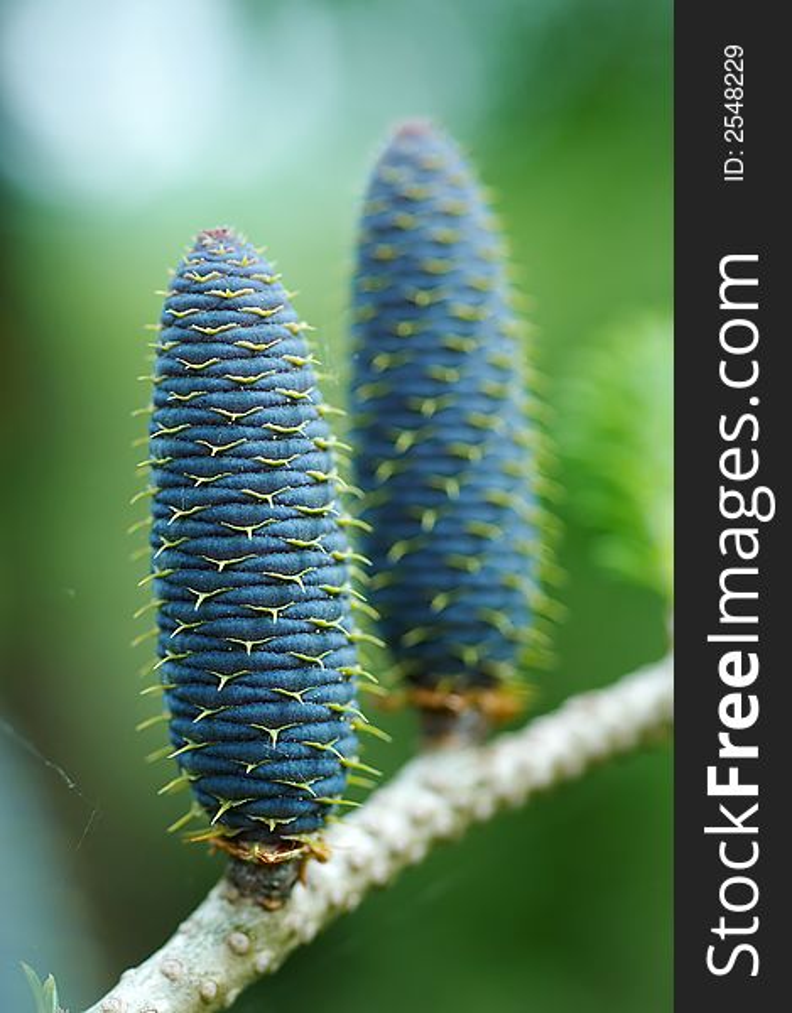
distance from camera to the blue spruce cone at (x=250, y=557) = 18.2 cm
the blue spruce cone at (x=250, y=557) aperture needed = 1.9 cm
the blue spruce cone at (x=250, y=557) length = 6.1 cm
